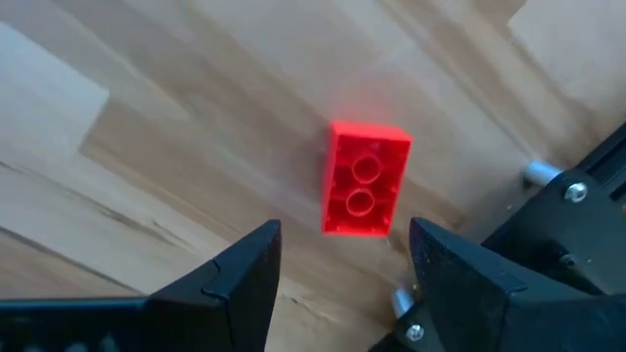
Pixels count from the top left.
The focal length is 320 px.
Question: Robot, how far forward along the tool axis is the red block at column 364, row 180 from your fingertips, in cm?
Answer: 3.2 cm forward.

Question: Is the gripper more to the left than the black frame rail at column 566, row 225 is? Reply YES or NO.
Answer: YES.

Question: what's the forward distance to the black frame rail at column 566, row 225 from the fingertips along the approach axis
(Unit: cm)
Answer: Roughly 4.1 cm.

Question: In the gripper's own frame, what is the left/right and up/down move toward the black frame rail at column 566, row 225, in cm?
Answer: 11.1 cm right; 2.1 cm down.

